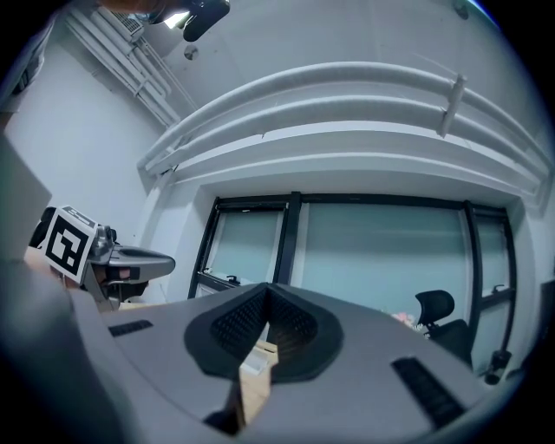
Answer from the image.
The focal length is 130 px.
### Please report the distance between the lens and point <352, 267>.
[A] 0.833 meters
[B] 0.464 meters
A

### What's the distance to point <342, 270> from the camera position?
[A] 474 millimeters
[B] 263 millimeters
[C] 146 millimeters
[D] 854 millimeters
D

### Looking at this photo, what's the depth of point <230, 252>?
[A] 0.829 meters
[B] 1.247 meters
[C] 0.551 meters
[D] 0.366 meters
B

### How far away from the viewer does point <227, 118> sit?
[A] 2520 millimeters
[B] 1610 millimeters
B

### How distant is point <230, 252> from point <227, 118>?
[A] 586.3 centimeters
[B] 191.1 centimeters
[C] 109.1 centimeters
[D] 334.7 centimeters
B

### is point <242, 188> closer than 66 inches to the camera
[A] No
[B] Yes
B

